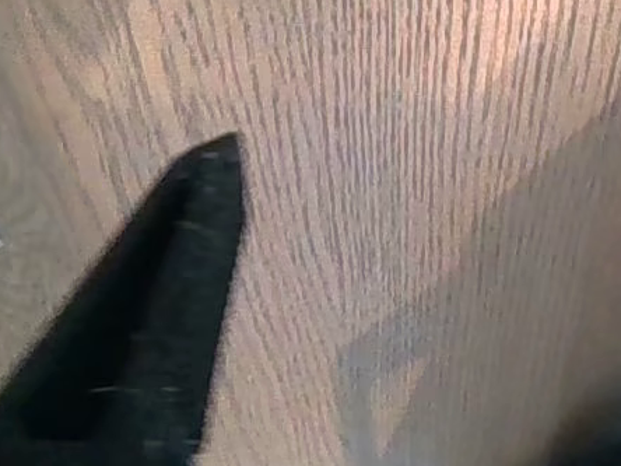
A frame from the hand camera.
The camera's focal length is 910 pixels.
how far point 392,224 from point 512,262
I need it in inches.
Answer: approximately 2.7 in
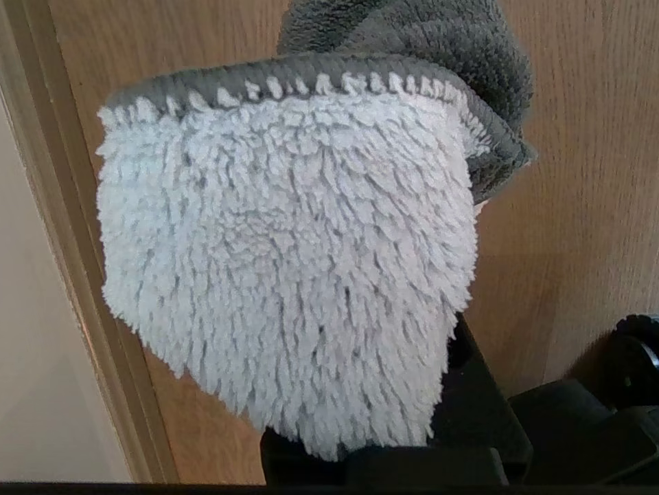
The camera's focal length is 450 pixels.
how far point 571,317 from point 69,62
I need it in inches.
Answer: approximately 23.4 in
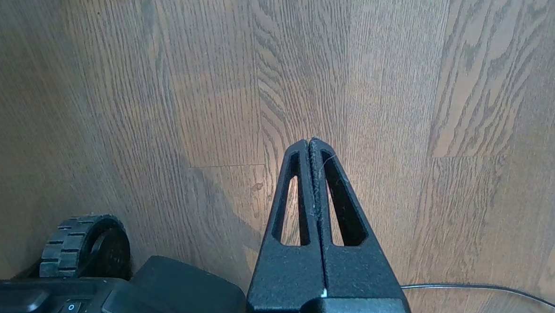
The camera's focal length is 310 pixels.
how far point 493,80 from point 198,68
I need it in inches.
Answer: approximately 16.1 in
